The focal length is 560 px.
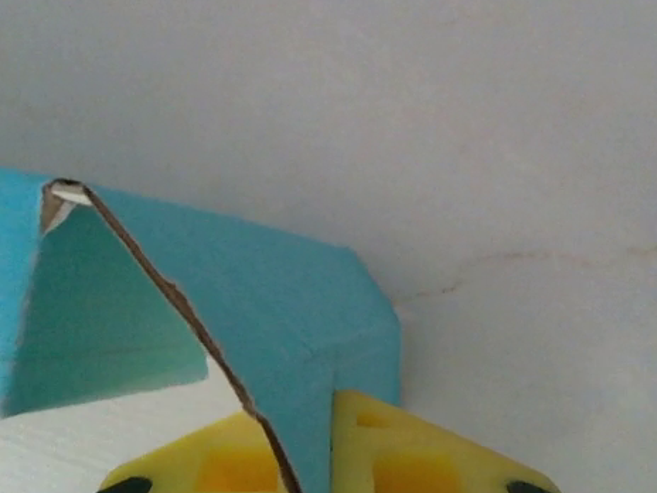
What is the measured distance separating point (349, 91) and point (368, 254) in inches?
2.16

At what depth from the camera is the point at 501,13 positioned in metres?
0.17

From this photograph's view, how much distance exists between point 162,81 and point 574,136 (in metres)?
0.14

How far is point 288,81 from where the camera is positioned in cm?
19.1

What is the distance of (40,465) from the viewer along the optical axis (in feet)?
0.70

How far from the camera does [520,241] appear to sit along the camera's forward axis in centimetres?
16.8

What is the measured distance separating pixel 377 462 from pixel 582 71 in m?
0.14

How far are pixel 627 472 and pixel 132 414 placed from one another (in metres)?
0.16

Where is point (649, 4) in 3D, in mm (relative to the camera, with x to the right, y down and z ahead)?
(94, -71, 160)

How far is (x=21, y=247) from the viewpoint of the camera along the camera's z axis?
0.06 meters

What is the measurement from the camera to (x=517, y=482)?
0.07 metres

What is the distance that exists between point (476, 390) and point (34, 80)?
0.677 ft

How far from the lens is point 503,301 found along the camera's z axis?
16.8cm

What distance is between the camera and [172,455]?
0.232 feet

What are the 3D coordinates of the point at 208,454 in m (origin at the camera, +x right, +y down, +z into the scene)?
(-0.015, 0.026, 0.071)

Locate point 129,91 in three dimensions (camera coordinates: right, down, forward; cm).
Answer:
(-7.6, -6.0, 20.9)

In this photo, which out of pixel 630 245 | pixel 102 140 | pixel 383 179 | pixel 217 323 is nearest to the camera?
pixel 217 323

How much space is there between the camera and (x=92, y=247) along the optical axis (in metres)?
0.07

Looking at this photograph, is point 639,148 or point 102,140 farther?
point 102,140

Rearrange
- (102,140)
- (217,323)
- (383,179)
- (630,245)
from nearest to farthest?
(217,323) → (630,245) → (383,179) → (102,140)

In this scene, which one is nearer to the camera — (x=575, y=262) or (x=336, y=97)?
(x=575, y=262)

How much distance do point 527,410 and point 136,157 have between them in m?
0.16

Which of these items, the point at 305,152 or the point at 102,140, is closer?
the point at 305,152
